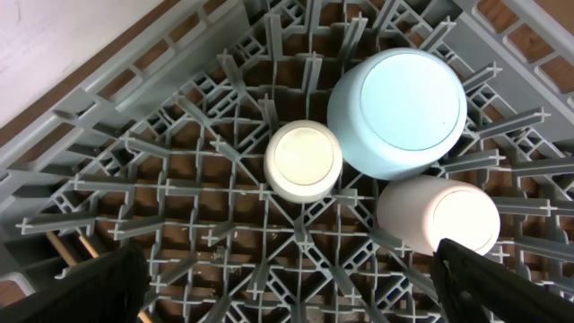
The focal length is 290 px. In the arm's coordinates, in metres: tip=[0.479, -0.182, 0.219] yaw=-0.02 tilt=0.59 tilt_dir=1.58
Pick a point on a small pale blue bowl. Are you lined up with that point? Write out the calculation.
Small pale blue bowl: at (397, 100)
Going straight down, the gripper lands at: (289, 226)
Offset right in the picture ≈ 0.087 m
Offset up in the picture ≈ 0.104 m
Picture right, in the arm's axes = (cos(yaw), sin(yaw)) = (cos(-0.02), sin(-0.02)) = (1.000, -0.020)
Picture up, in the arm's axes = (-sin(yaw), cos(yaw)) = (0.020, 1.000)
Move = offset right * picture right + offset up * picture up = 0.087 * (1.000, -0.020) + 0.104 * (0.020, 1.000) = (0.089, 0.102) m
Goal = tip + move = (0.479, -0.182) + (0.089, 0.102) = (0.568, -0.080) m
Length of the move = sqrt(0.089^2 + 0.102^2) = 0.135 m
Lined up (within 0.02 m)? 0.135 >= 0.02, so no
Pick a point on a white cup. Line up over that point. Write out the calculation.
White cup: at (433, 209)
Going straight down, the gripper lands at: (289, 226)
Offset right in the picture ≈ 0.110 m
Offset up in the picture ≈ 0.018 m
Picture right, in the arm's axes = (cos(yaw), sin(yaw)) = (cos(-0.02), sin(-0.02)) = (1.000, -0.020)
Picture up, in the arm's axes = (-sin(yaw), cos(yaw)) = (0.020, 1.000)
Move = offset right * picture right + offset up * picture up = 0.110 * (1.000, -0.020) + 0.018 * (0.020, 1.000) = (0.110, 0.016) m
Goal = tip + move = (0.479, -0.182) + (0.110, 0.016) = (0.589, -0.166) m
Length of the move = sqrt(0.110^2 + 0.016^2) = 0.111 m
Already lined up (within 0.02 m)? 0.111 >= 0.02, so no
